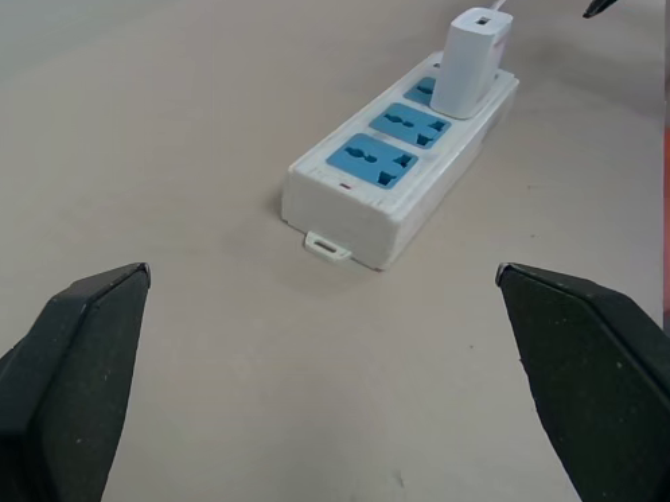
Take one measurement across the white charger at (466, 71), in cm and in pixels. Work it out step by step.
True span ≈ 5.8 cm
Edges: (454, 117), (485, 9)
Span in the image = √((485 − 454)² + (117 − 9)²) = 112 px
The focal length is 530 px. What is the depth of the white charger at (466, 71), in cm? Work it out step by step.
Depth = focal length × true span ÷ span in the image = 530 × 5.8 ÷ 112 = 27.4 cm
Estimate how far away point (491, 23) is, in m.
0.26
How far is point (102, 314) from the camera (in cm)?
8.0
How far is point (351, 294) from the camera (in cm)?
22.5
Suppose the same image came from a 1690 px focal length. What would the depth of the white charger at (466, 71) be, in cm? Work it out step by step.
Depth = focal length × true span ÷ span in the image = 1690 × 5.8 ÷ 112 = 87.5 cm
